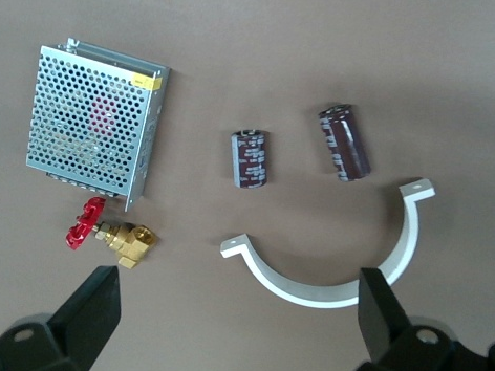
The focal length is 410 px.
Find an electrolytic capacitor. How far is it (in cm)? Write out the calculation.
Pixel: (339, 126)
Endpoints: (333, 107), (356, 178)
Size in pixels = sqrt((356 - 333)^2 + (178 - 107)^2) = 75 px
Actual size: about 6.3 cm
Distance = focal length * actual size / size in pixels = 410 * 6.3 / 75 = 34.4 cm
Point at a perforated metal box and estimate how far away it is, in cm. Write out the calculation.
Pixel: (99, 95)
Endpoints: (77, 185), (107, 50)
Size in pixels = sqrt((107 - 77)^2 + (185 - 50)^2) = 138 px
Actual size: about 12.3 cm
Distance = focal length * actual size / size in pixels = 410 * 12.3 / 138 = 36.5 cm
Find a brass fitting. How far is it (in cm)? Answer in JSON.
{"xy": [131, 242], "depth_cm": 38.4}
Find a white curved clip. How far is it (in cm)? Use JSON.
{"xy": [318, 297], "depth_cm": 38.7}
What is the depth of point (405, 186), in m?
0.367
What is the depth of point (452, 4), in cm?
33.1
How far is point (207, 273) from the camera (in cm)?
41.0
